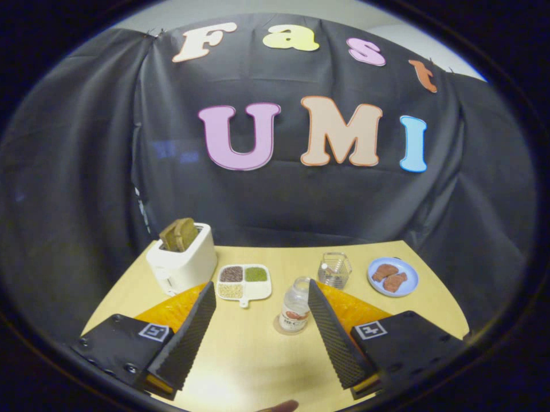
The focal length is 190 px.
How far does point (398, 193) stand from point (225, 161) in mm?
766

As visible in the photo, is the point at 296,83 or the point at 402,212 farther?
the point at 402,212

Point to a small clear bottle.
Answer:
[295, 305]

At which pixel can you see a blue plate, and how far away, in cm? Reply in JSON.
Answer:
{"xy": [393, 275], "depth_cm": 49.4}

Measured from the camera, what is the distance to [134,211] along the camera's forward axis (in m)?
0.67

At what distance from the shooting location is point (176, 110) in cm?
57.4

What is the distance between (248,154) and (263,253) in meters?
0.41

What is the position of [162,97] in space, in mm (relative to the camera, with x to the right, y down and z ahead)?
(-450, -522, 541)

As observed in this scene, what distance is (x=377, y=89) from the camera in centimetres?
55.0

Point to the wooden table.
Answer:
(251,355)

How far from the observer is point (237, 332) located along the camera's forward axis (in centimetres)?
33.0

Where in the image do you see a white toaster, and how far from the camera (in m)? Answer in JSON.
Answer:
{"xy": [182, 264], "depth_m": 0.356}

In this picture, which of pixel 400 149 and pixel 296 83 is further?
pixel 400 149

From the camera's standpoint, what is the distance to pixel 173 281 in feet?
1.19

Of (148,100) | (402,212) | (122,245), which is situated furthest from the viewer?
(402,212)

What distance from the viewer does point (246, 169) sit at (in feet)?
2.25

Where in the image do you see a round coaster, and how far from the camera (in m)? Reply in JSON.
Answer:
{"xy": [280, 329], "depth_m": 0.346}

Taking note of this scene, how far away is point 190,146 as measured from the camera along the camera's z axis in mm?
639

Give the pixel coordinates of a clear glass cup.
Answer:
[334,270]

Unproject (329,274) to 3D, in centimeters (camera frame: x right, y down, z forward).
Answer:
(15.7, 22.1, 48.1)

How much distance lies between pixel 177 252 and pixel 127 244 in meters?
0.46

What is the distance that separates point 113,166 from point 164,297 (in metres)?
0.61

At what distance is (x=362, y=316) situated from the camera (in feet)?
0.27
